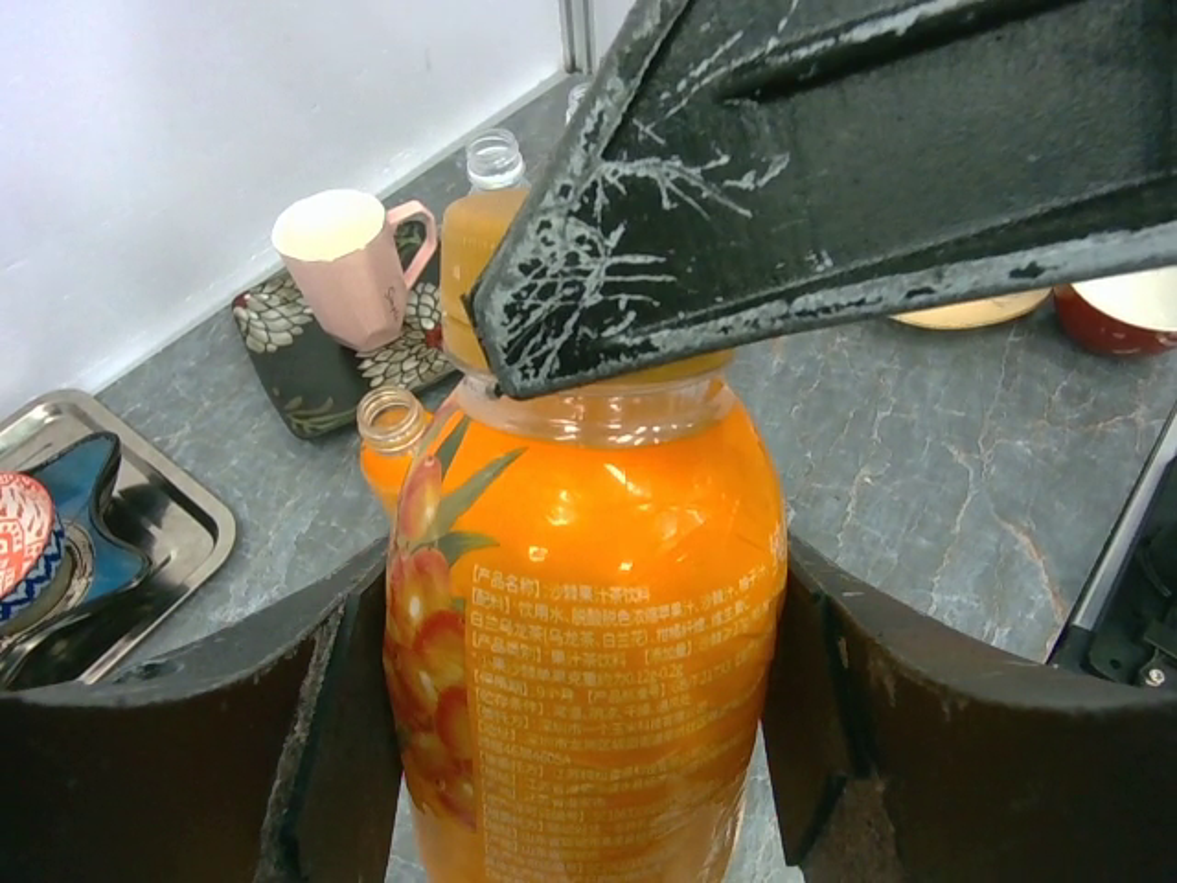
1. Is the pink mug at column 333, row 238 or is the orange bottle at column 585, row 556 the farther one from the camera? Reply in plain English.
The pink mug is the farther one.
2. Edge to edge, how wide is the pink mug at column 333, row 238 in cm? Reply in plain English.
11 centimetres
